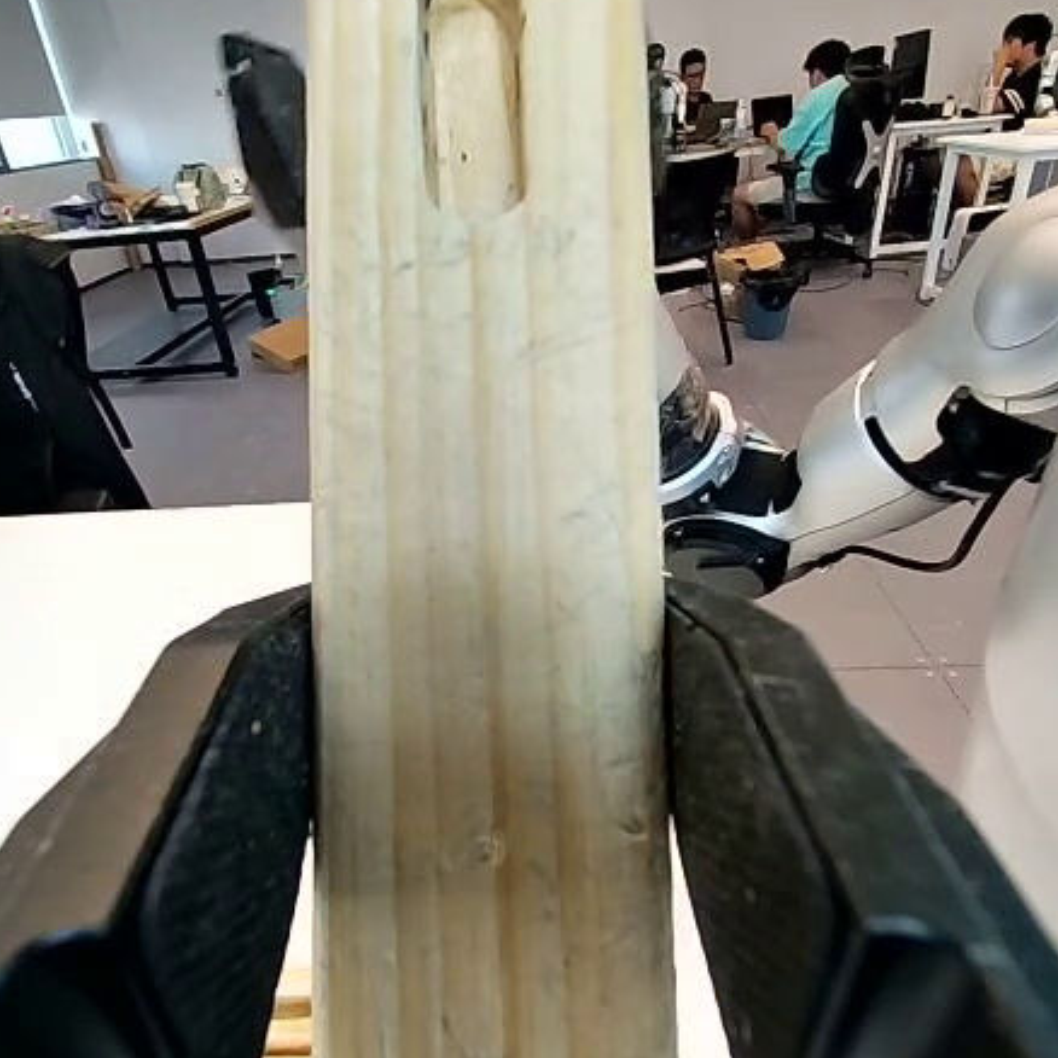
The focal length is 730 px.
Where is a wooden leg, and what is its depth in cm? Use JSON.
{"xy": [496, 950], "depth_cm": 8.3}
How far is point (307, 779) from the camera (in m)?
0.081
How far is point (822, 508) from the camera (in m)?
0.364
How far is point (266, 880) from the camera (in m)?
0.069
